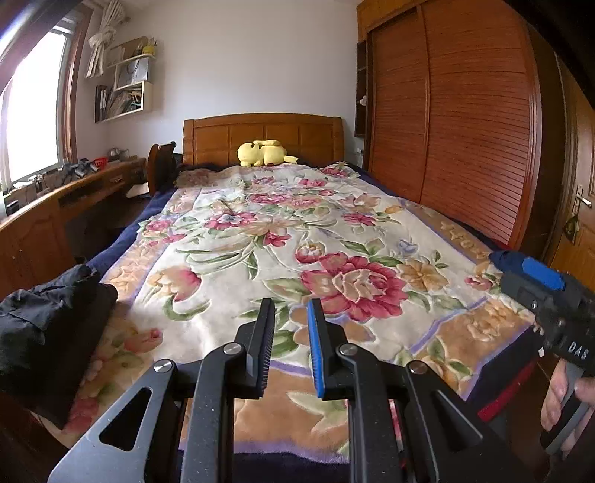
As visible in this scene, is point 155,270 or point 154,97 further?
point 154,97

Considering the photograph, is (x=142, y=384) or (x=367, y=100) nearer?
(x=142, y=384)

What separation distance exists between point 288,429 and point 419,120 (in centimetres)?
147.6

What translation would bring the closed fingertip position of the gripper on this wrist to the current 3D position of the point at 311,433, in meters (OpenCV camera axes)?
(0.024, 0.192, 0.090)

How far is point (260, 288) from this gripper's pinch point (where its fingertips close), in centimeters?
39.4

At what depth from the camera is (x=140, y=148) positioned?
5.393 ft

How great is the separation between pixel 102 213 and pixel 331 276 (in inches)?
61.32

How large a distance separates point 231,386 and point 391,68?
183.6 centimetres

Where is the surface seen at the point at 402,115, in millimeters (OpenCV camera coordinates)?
(711, -875, 1168)

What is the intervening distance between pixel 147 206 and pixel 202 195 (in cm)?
32.2

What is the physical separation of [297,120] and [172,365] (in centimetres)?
208.5

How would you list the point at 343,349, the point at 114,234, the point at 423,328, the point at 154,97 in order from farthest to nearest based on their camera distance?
1. the point at 154,97
2. the point at 114,234
3. the point at 423,328
4. the point at 343,349

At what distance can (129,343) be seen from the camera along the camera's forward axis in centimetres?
33.1

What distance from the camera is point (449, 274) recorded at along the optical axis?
0.55 meters

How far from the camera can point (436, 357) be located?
0.31 meters

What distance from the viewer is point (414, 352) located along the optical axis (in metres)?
0.34

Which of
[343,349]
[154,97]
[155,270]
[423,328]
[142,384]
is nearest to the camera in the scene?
[142,384]

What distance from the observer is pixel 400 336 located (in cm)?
37.6

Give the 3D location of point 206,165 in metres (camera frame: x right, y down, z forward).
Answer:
(-0.676, -0.687, 1.652)

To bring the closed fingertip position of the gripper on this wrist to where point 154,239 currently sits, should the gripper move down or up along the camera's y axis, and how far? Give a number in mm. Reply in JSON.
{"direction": "up", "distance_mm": 79}

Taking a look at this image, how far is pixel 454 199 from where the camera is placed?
0.91 m

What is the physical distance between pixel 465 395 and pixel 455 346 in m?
0.11

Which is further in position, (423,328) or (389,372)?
(423,328)

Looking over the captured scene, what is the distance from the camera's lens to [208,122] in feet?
5.42

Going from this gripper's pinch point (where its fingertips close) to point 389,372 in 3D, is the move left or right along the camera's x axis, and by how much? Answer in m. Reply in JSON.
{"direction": "right", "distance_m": 0.037}

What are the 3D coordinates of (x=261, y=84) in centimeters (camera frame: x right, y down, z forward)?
(-26.5, -145.7, 160.8)

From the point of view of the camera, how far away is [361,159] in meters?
2.00
